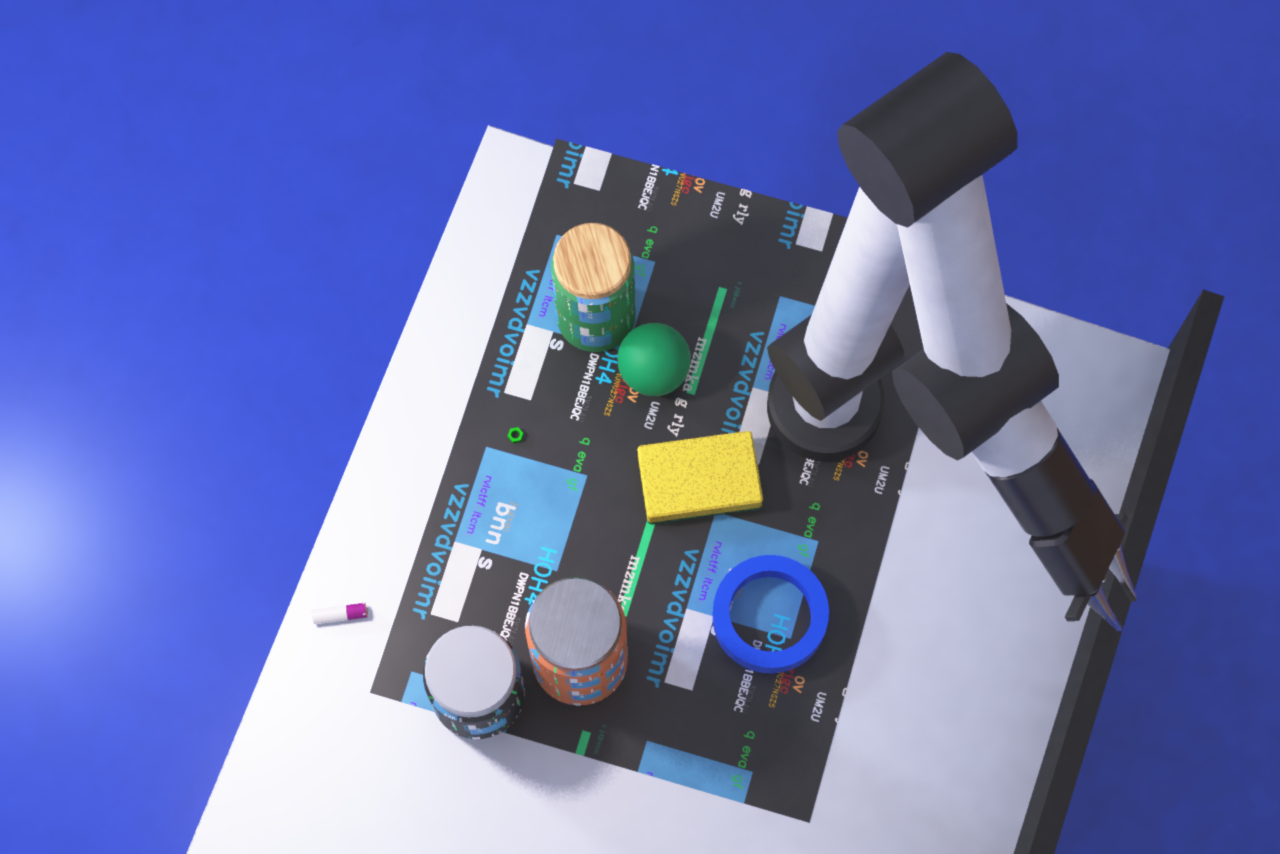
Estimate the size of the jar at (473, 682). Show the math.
True size ≈ 8.5 cm
Edge pixels: (428, 697), (520, 667)
Size in the image = √((520 − 428)² + (697 − 667)²) = 97 px
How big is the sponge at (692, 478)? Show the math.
True size ≈ 10.8 cm
Edge pixels: (642, 485), (757, 469)
Size in the image = √((757 − 642)² + (485 − 469)²) = 116 px
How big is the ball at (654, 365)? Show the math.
True size ≈ 6.7 cm
Edge pixels: (654, 323), (654, 395)
Size in the image = 395 − 323 = 72 px
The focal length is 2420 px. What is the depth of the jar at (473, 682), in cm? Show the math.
Depth = focal length × true size ÷ size in the image = 2420 × 8.5 ÷ 97 = 212.1 cm
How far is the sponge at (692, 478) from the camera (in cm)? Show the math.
Depth = focal length × true size ÷ size in the image = 2420 × 10.8 ÷ 116 = 225.3 cm
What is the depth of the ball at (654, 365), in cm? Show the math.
Depth = focal length × true size ÷ size in the image = 2420 × 6.7 ÷ 72 = 225.2 cm
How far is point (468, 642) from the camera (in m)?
2.116
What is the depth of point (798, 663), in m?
2.201
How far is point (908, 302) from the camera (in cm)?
232.3
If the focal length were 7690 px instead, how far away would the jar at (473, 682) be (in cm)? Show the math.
Depth = focal length × true size ÷ size in the image = 7690 × 8.5 ÷ 97 = 673.9 cm
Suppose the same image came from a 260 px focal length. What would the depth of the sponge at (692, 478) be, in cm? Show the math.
Depth = focal length × true size ÷ size in the image = 260 × 10.8 ÷ 116 = 24.2 cm
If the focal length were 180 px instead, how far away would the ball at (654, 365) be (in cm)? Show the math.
Depth = focal length × true size ÷ size in the image = 180 × 6.7 ÷ 72 = 16.8 cm
